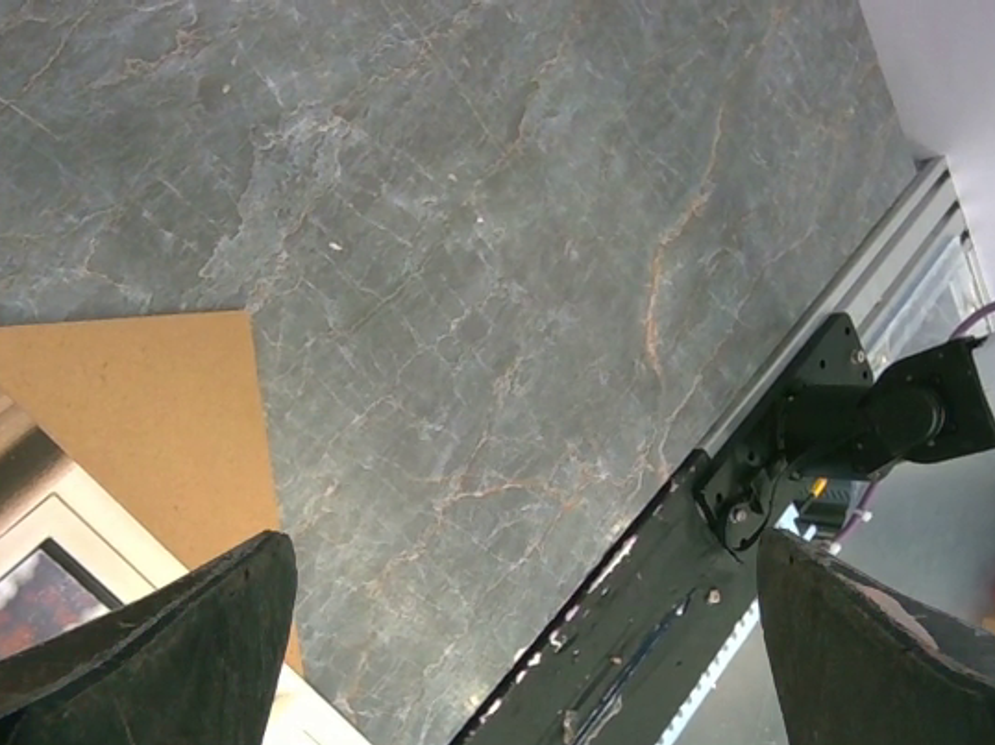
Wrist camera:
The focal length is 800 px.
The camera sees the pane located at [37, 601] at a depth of 29 cm.
